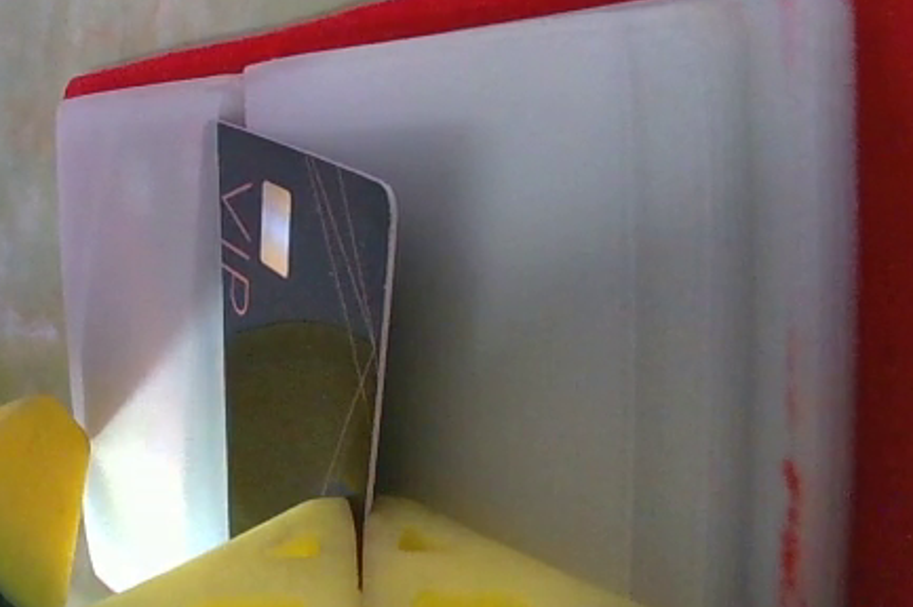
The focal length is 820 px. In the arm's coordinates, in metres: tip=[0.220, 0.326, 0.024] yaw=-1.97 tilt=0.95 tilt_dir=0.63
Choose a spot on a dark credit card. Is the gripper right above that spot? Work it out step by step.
Dark credit card: pixel (306, 327)
Where the gripper would land: (442, 514)
Gap right in the picture ≈ -0.011 m
Gap up in the picture ≈ 0.024 m
Picture right, in the arm's axes = (cos(yaw), sin(yaw)) = (cos(-1.97), sin(-1.97)) = (-0.389, -0.921)
Picture up, in the arm's axes = (-sin(yaw), cos(yaw)) = (0.921, -0.389)
Move = gap right · picture right + gap up · picture up = -0.011 · (-0.389, -0.921) + 0.024 · (0.921, -0.389) = (0.026, 0.001) m
New position = tip + move = (0.220, 0.326) + (0.026, 0.001) = (0.246, 0.327) m
Distance to move = √(0.026² + 0.001²) = 0.026 m
Lined up (within 0.02 m)? 0.026 ≥ 0.02, so no
